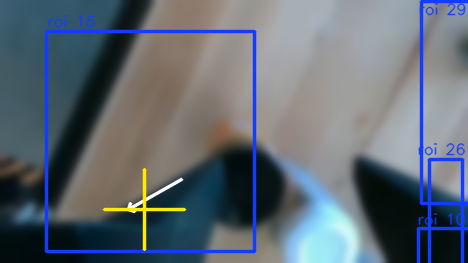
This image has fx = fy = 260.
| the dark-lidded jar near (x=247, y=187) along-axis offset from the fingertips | 2 cm |
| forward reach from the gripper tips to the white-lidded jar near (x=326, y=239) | 2 cm |
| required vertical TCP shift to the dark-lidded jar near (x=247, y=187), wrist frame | 2 cm down |
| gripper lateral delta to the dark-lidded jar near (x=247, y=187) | 2 cm left |
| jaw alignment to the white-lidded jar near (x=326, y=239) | 2 cm right, 6 cm down |
